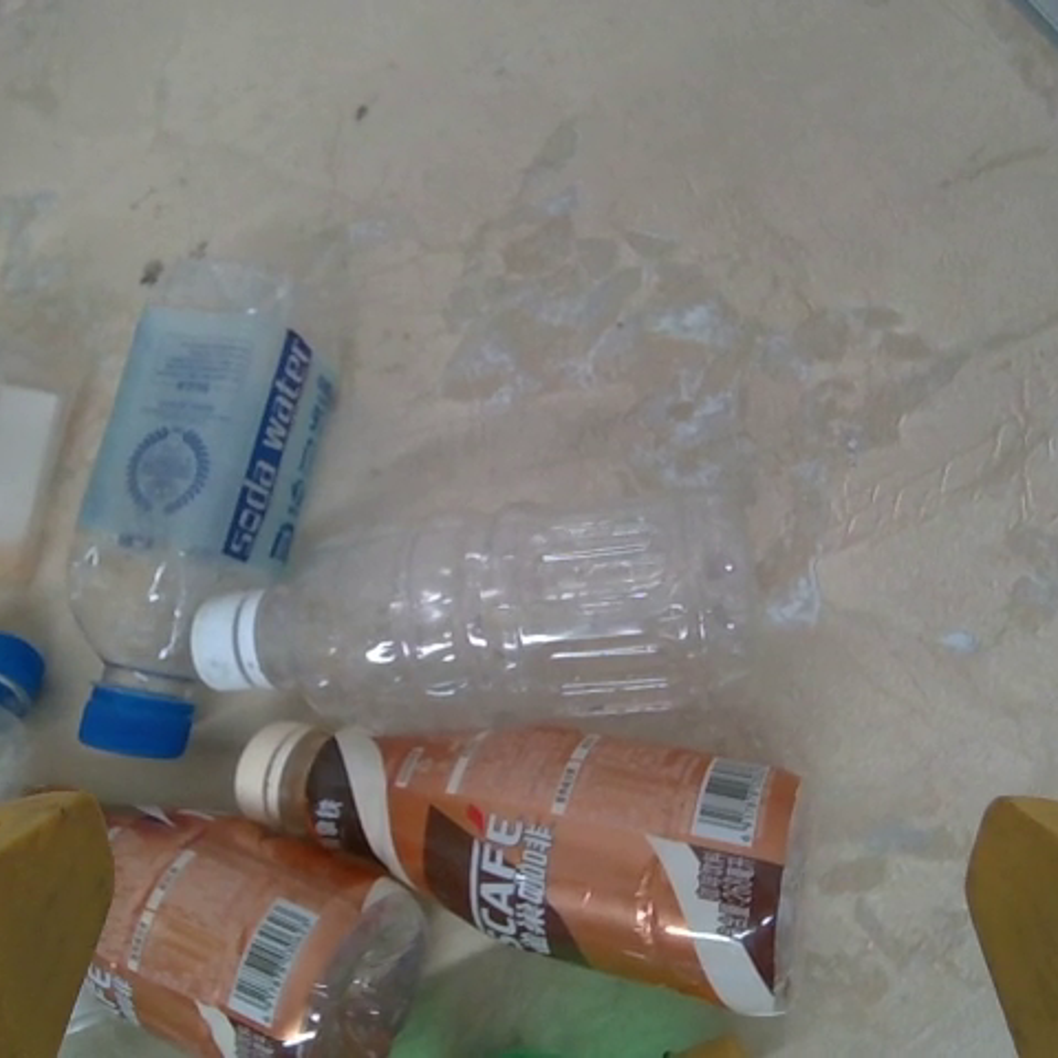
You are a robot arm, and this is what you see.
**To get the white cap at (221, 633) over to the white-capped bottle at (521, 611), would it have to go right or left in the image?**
Right

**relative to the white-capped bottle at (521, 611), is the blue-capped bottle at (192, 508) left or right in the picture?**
Left

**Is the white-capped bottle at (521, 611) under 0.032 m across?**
No

